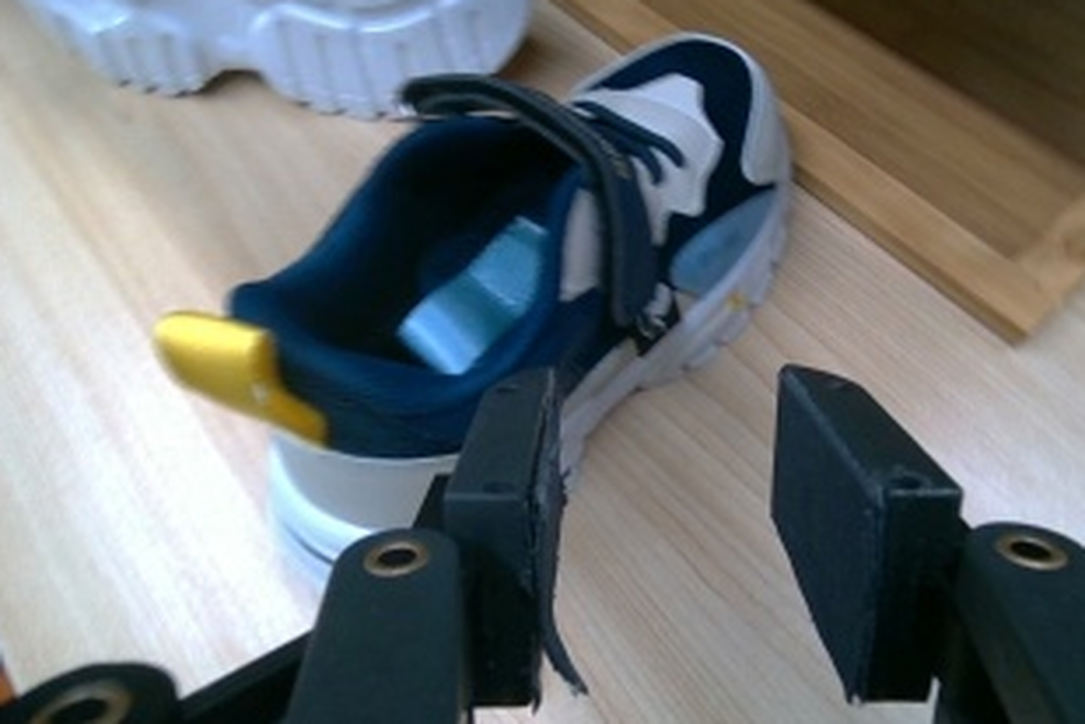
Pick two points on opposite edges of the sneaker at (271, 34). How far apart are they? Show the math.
Actual size ≈ 19.9 cm
Endpoints: (54, 34), (523, 34)
Size in pixels = 523 − 54 = 469 px
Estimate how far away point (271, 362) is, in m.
0.143
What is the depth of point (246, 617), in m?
0.227
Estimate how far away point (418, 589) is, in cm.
6.4
